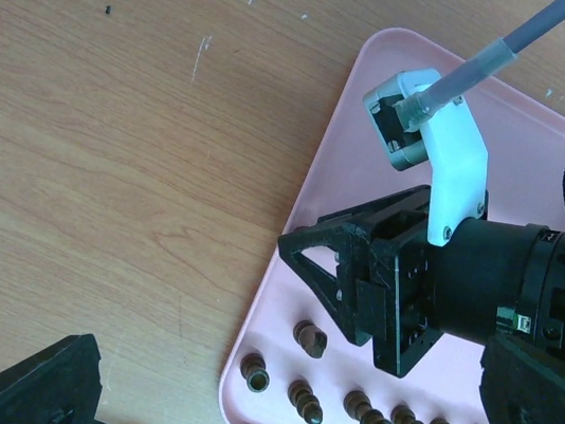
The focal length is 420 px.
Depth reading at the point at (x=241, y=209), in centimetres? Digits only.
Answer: 28.3
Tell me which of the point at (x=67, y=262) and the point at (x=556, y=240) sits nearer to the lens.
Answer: point at (x=556, y=240)
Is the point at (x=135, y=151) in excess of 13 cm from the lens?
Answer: Yes
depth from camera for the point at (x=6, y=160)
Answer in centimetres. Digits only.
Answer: 25.7
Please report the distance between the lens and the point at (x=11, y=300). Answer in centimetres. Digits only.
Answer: 25.2
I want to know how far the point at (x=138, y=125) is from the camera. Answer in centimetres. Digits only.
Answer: 27.3
